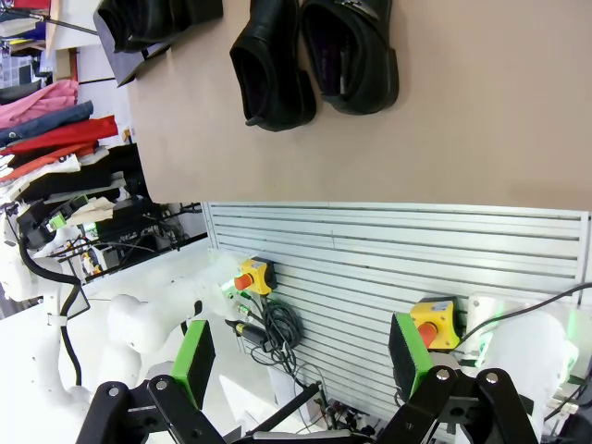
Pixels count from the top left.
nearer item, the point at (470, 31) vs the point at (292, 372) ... the point at (470, 31)
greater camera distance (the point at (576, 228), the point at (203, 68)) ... the point at (203, 68)
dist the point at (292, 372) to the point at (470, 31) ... 37.7 inches
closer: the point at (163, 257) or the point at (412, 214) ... the point at (412, 214)
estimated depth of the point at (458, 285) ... 20.8 inches
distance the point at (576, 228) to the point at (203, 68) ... 27.9 inches
